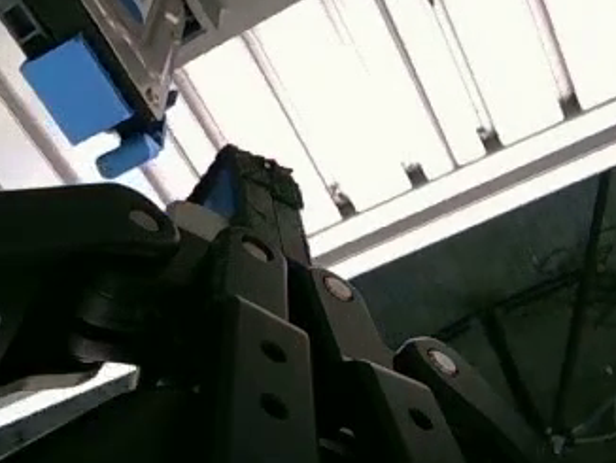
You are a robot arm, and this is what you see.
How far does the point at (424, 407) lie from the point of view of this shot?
About 10.0 cm.
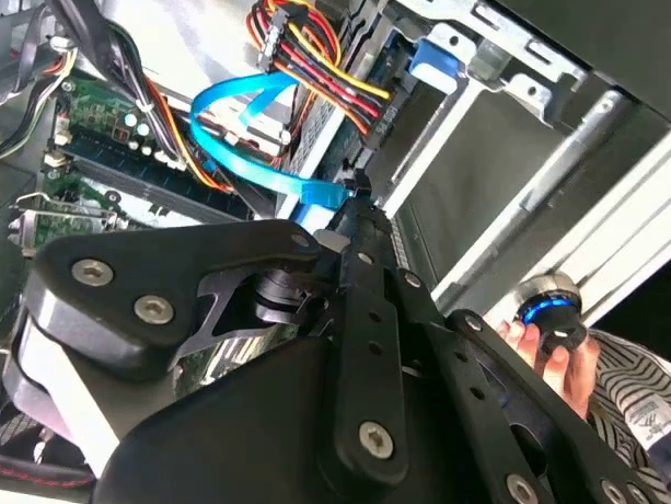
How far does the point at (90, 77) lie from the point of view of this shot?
About 28.8 cm.
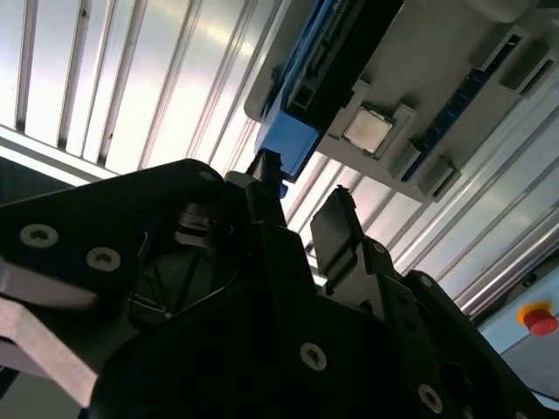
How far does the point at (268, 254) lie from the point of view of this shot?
About 8.4 cm.
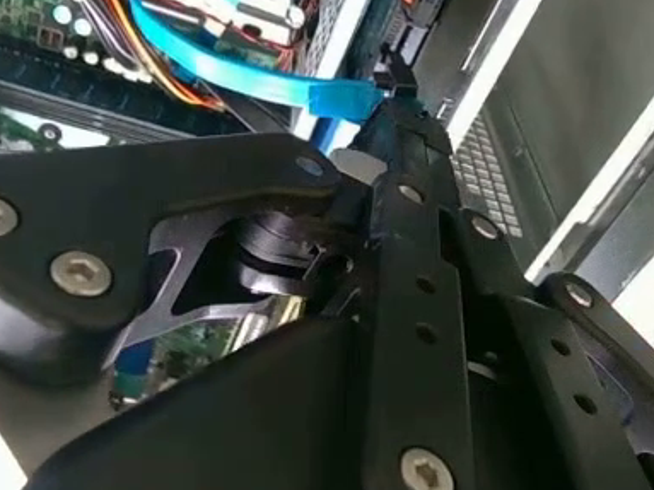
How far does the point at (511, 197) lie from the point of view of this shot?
About 25.8 cm.
